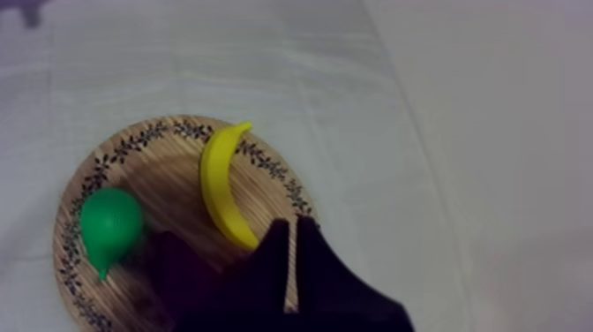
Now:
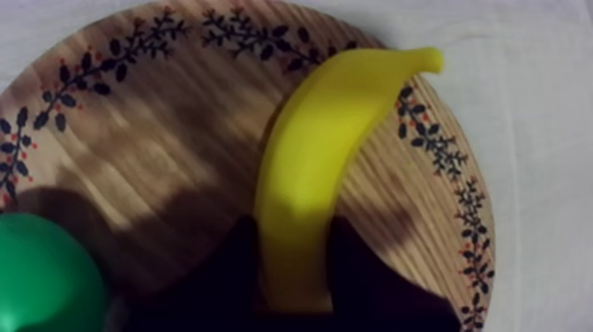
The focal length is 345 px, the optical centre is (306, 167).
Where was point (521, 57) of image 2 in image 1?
[320, 123]
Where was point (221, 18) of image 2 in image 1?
[179, 123]
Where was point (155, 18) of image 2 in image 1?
[156, 124]
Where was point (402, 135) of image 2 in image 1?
[251, 162]
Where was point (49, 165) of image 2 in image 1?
[117, 176]
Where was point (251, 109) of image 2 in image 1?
[192, 156]
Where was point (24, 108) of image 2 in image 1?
[106, 154]
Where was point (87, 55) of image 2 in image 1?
[131, 136]
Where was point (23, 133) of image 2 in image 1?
[106, 164]
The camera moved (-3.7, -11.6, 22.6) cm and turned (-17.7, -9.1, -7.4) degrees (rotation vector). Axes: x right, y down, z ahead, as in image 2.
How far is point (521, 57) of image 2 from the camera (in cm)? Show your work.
Match in image 1: (320, 123)
Lens distortion: too large to triangulate
Depth ≈ 18.5 cm
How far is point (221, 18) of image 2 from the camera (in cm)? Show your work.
Match in image 1: (179, 123)
Lens distortion: too large to triangulate
Depth ≈ 13.0 cm
